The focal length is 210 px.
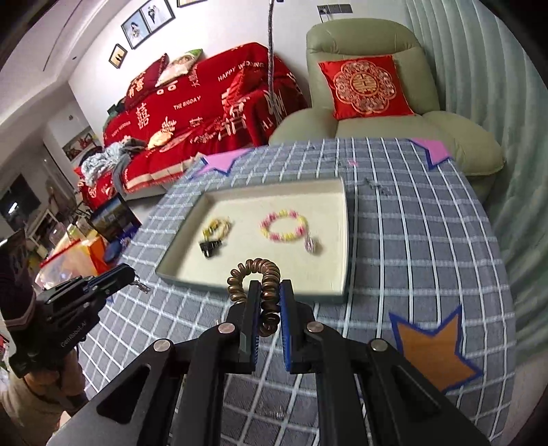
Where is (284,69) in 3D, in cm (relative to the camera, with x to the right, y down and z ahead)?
(11.8, -119.3, 118.3)

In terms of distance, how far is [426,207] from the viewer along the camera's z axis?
0.275 metres

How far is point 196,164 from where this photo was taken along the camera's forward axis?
63.8 centimetres

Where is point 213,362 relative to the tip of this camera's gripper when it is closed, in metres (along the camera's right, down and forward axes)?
(-0.018, 0.003, -0.074)

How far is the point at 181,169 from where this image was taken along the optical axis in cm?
121.5

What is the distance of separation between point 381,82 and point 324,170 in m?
0.779

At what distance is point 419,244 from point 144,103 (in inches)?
92.60

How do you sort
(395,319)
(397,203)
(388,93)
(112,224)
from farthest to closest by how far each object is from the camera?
(388,93), (112,224), (397,203), (395,319)

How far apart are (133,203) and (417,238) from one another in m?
2.217

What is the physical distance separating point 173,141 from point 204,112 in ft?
1.146

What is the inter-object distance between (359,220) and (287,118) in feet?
2.338

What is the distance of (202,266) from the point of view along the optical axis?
33.1 cm

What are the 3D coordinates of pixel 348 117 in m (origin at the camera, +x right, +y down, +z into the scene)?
(0.378, -0.549, 0.828)

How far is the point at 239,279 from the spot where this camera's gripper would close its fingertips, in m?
0.025

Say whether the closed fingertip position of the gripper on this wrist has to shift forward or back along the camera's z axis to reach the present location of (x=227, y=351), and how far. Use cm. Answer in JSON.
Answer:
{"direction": "back", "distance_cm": 6.2}

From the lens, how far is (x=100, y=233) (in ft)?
2.073

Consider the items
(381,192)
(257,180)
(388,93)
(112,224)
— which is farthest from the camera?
(388,93)

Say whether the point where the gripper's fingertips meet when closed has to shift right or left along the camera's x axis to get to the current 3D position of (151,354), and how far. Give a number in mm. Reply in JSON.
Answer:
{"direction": "left", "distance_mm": 41}

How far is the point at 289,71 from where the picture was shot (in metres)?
1.204

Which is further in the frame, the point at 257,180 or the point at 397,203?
the point at 257,180

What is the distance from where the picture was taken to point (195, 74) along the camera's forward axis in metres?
1.271

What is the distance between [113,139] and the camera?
194.4cm

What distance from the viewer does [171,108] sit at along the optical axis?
150.1 centimetres

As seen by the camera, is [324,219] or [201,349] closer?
[201,349]

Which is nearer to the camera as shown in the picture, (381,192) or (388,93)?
(381,192)

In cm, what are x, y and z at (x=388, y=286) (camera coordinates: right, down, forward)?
(14.7, 6.3, 22.1)

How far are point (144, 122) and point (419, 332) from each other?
2428mm
